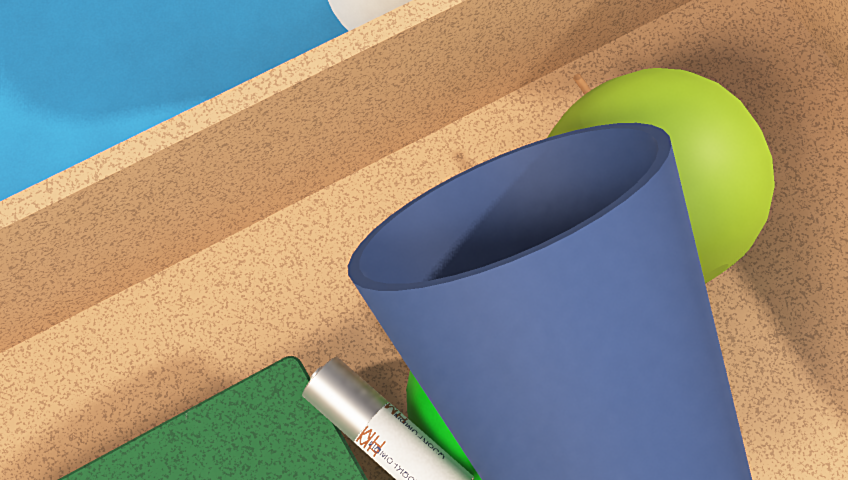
Input: What is the distance between the camera and the point at (296,89)? A rough figure will do. Answer in a sentence.
Output: The point at (296,89) appears at a camera distance of 383 mm.
Input: Is the gap between the camera and the point at (21,478) smaller than 600 mm?
Output: yes
Input: whats closer to the camera the battery @ (378,426) or the point at (518,403)
Answer in a sentence.
Output: Of the battery @ (378,426) and the point at (518,403), nearest the camera position is the point at (518,403).
Input: Report the depth value at the point at (150,180). A rough figure will do. Answer in a sentence.
Output: The point at (150,180) has a depth from the camera of 384 mm.
Input: please estimate depth for the point at (620,357)
A rough figure will do. Answer in a sentence.
Output: The point at (620,357) has a depth from the camera of 292 mm.
